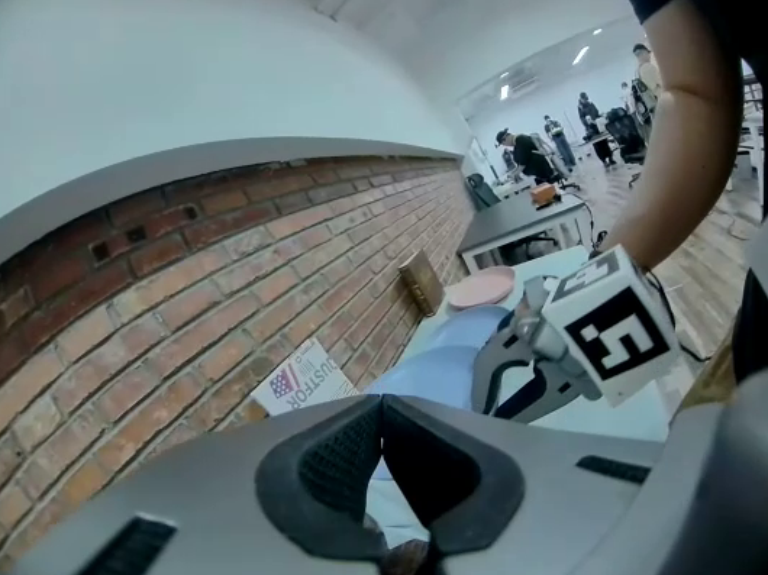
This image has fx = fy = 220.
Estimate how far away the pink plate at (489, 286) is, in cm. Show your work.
Actual size ≈ 23.9 cm
Edge pixels: (450, 295), (513, 279)
Apparent size = √((513 - 450)² + (295 - 279)²) = 65 px
Distance from the camera = focal length × actual size / apparent size = 220 × 23.9 / 65 = 80.9 cm
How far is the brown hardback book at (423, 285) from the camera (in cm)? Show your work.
Actual size ≈ 21.6 cm
Edge pixels: (410, 259), (436, 309)
Apparent size = √((436 - 410)² + (309 - 259)²) = 56 px
Distance from the camera = focal length × actual size / apparent size = 220 × 21.6 / 56 = 84.9 cm
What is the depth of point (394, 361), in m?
0.683
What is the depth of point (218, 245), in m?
0.394
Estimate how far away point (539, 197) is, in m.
1.259
